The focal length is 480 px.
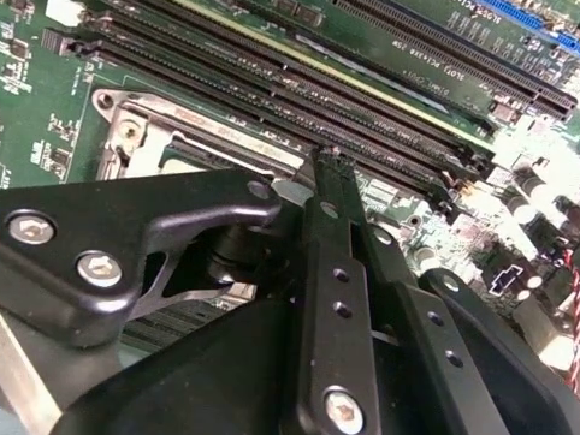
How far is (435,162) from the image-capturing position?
0.570ft

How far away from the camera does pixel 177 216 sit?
9.2cm

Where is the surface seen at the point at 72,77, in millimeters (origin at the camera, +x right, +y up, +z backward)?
(-77, 50, -167)

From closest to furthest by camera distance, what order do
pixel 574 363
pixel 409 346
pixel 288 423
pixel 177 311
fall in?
1. pixel 288 423
2. pixel 409 346
3. pixel 574 363
4. pixel 177 311

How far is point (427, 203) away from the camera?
0.19 meters

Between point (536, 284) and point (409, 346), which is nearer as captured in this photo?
point (409, 346)

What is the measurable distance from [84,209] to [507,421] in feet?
0.29

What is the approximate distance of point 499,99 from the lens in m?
0.16

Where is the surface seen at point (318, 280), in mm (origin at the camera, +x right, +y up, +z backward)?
(5, -12, -88)

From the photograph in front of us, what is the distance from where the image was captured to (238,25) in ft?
0.41

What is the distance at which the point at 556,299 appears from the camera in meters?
0.20

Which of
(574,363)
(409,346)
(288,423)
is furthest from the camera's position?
(574,363)

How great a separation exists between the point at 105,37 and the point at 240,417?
5.44 inches

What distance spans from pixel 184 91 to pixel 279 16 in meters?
0.04

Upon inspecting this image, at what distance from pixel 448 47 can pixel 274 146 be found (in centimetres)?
6.7

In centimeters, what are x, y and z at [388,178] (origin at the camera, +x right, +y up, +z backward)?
(3.6, 1.5, -17.7)

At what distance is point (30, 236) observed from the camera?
71 mm

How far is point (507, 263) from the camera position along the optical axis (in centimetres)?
18.7

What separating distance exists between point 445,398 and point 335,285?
27 millimetres

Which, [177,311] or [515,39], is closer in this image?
[515,39]

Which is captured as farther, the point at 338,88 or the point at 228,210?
the point at 338,88

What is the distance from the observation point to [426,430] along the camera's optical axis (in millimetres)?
74

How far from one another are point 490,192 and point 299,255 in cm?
10.2
